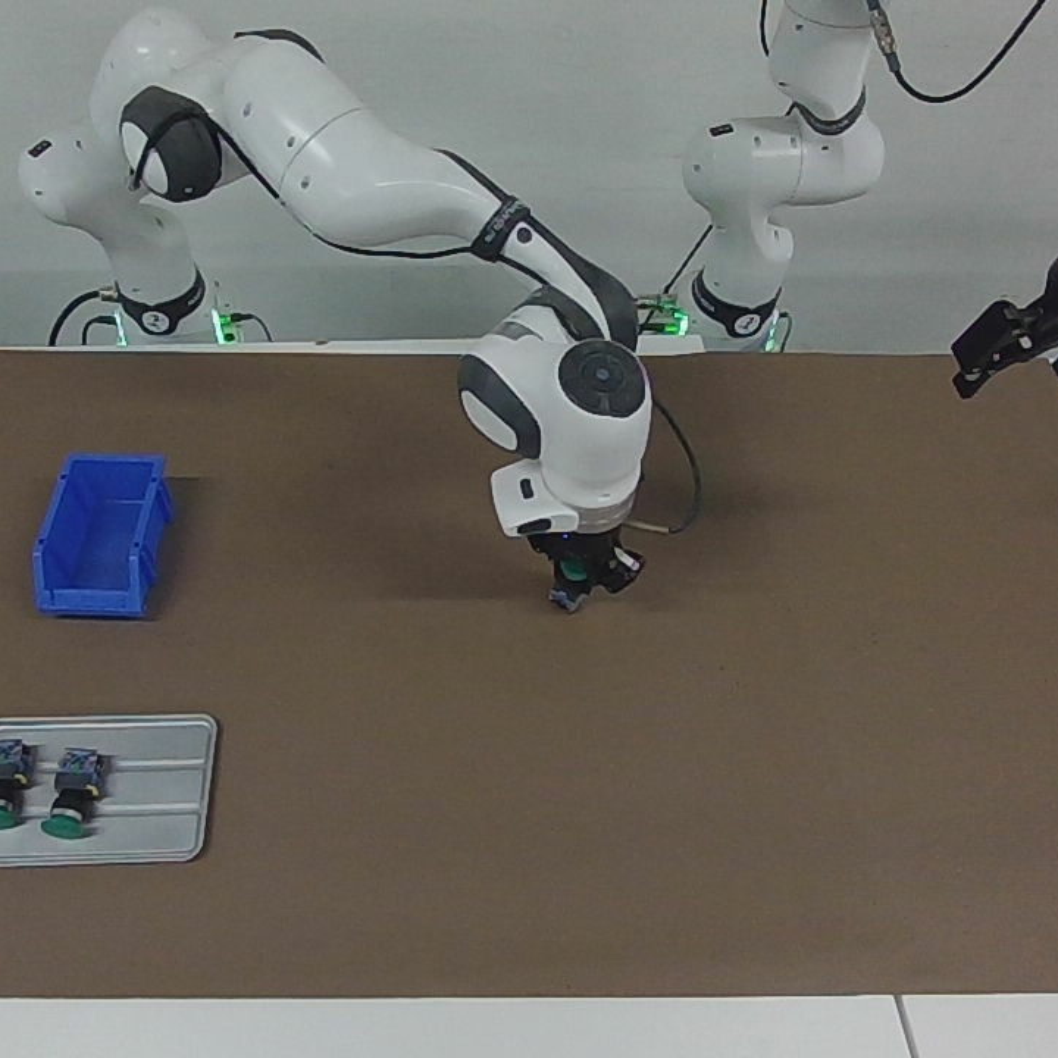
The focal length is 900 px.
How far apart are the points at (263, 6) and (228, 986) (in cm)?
141.9
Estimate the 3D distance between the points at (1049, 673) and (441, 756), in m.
0.663
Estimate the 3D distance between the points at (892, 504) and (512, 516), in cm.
56.8
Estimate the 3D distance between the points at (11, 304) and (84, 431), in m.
0.979
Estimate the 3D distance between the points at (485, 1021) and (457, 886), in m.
0.113
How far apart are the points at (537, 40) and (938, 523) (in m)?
1.022
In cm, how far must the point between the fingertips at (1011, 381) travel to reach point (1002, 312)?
11.9
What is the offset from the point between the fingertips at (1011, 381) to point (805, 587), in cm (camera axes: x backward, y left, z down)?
-26.1, 7.0, 19.1
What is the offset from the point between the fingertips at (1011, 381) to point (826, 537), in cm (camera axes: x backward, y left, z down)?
-30.5, 2.8, 13.4
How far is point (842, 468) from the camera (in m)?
1.133
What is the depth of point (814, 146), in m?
1.099
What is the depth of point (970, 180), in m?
1.771
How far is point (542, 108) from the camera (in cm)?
161.9
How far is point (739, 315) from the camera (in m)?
1.298
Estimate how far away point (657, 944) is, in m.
0.807
